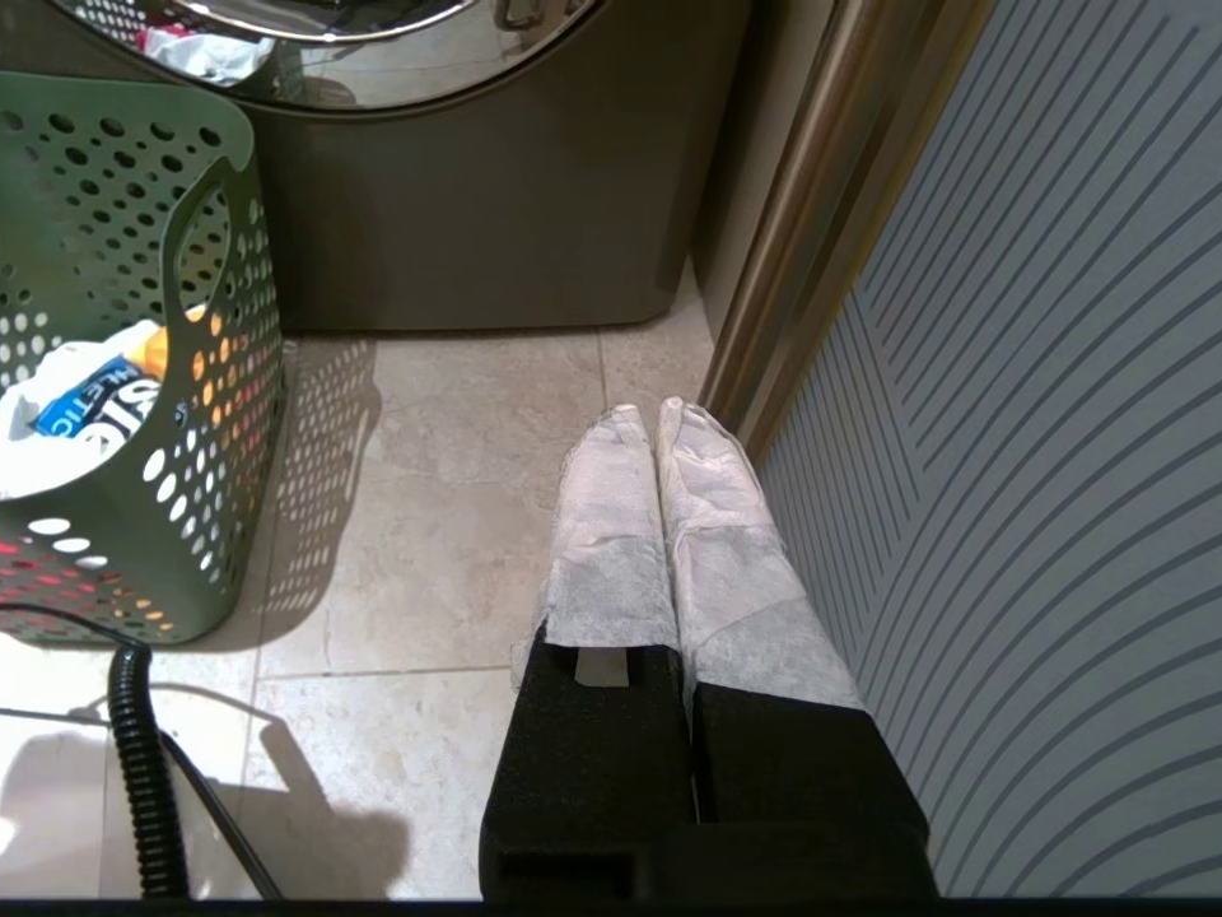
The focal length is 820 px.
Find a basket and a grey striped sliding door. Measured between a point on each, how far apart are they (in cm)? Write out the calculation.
Basket: pixel (22, 320), depth ~ 75.5 cm
Grey striped sliding door: pixel (1101, 445), depth ~ 24.0 cm
Difference across the image ~ 68.4 cm
Depth difference = 75.5 - 24.0 = 51.5 cm
Total distance = sqrt(difference across the image**2 + depth difference**2) = sqrt(68.4**2 + 51.5**2) = 85.6 cm
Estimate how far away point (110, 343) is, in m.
0.81
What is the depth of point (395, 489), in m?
0.82
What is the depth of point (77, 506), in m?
0.47
